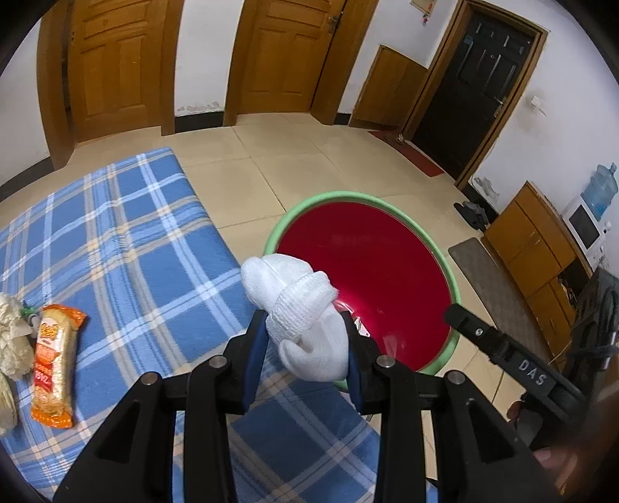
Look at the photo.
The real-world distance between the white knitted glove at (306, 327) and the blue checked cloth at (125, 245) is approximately 18.4 cm.
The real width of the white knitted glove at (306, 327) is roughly 3.6 cm.
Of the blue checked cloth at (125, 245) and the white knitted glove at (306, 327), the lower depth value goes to the white knitted glove.
